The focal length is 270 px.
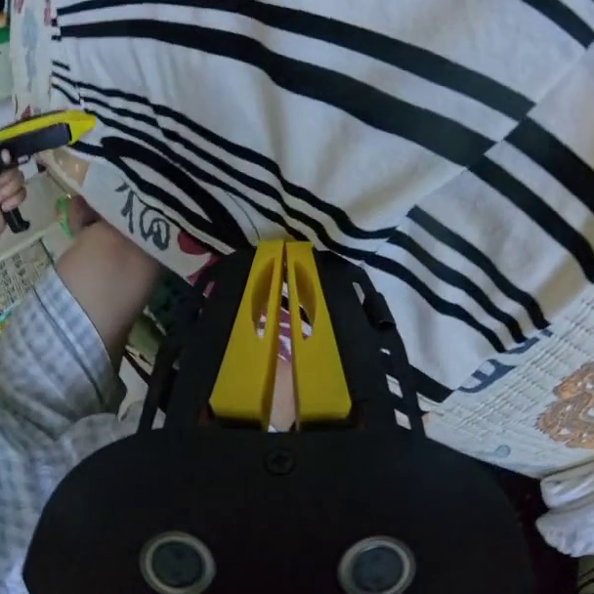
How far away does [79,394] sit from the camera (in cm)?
25.7

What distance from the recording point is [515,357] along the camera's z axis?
114 mm

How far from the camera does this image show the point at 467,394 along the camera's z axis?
144 millimetres

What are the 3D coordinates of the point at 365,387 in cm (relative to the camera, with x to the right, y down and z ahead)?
(1.7, 2.3, 6.8)

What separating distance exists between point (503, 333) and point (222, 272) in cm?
12.6

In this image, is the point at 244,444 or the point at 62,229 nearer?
the point at 244,444

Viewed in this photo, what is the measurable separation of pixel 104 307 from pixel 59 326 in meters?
0.061

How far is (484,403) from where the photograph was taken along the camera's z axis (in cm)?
14.1

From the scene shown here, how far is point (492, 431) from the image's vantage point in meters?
0.150

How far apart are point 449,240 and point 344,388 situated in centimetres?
7.0

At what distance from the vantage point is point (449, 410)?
15.9cm

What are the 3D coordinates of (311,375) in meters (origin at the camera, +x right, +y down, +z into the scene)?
(0.004, 0.021, 0.071)

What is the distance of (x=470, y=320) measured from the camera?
0.113 metres

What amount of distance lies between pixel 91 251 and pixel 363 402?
1.141 feet

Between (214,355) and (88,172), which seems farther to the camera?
(88,172)

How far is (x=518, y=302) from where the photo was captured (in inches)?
3.75

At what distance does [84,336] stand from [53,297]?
0.201ft

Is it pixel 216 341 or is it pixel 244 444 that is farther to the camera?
pixel 216 341

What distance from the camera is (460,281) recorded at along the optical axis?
10.5 cm

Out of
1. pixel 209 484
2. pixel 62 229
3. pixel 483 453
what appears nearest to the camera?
pixel 209 484

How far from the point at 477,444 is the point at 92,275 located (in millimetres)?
413

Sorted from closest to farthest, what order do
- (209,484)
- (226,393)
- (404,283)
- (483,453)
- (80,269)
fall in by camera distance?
(209,484) → (226,393) → (404,283) → (483,453) → (80,269)

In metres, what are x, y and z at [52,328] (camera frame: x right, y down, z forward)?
(-0.278, 0.050, 0.242)
